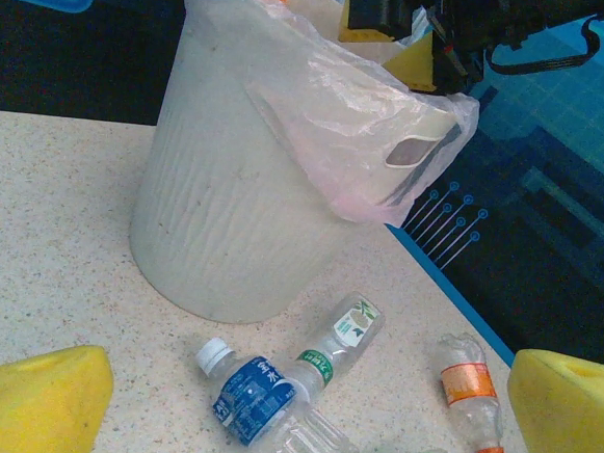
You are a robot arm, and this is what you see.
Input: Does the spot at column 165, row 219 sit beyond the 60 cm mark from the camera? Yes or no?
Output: No.
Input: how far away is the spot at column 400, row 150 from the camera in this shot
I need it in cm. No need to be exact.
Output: The distance between the lens and the spot at column 400, row 150 is 30 cm.
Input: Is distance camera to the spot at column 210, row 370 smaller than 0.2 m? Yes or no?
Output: No.
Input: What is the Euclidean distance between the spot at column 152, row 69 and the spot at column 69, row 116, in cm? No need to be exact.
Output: The distance from the spot at column 152, row 69 to the spot at column 69, row 116 is 13 cm.
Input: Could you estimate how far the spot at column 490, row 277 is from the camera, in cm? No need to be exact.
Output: From the viewpoint of this photo, the spot at column 490, row 277 is 72 cm away.
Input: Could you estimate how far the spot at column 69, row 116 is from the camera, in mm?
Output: Seen from the camera, the spot at column 69, row 116 lies at a depth of 553 mm.
